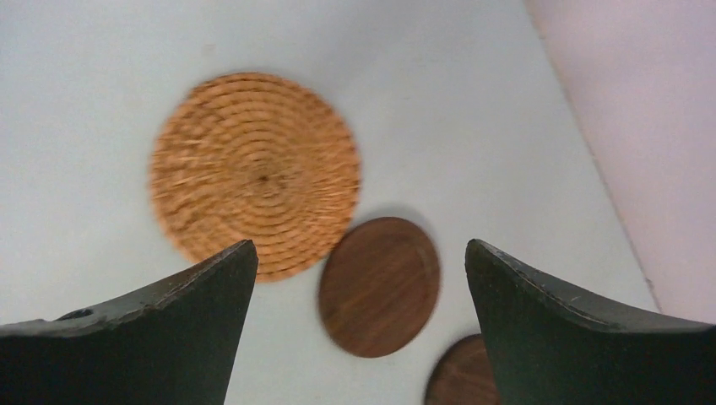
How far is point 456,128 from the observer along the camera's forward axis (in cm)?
25.0

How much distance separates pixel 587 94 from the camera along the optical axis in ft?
0.987

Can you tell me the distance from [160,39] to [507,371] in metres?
0.188

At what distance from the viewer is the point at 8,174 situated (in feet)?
0.460

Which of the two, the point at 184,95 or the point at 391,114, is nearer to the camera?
the point at 184,95

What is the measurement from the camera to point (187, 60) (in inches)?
6.52

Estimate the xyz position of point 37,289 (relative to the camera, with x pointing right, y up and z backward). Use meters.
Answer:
(-0.134, -0.035, -0.149)

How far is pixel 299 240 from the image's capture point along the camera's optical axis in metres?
0.200

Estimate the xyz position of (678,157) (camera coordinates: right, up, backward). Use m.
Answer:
(0.257, 0.038, -0.291)

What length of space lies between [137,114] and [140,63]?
22 mm

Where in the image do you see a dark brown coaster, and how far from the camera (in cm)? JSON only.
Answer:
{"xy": [380, 285], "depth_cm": 22.6}

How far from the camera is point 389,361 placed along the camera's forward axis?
244mm

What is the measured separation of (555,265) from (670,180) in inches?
4.72

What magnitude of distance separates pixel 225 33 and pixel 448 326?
235 millimetres

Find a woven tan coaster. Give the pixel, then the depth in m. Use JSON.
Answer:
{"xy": [255, 175], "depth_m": 0.183}

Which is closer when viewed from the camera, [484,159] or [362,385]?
[362,385]

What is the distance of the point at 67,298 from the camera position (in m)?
0.154

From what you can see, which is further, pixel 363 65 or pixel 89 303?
pixel 363 65

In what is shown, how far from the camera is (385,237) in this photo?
8.82 inches
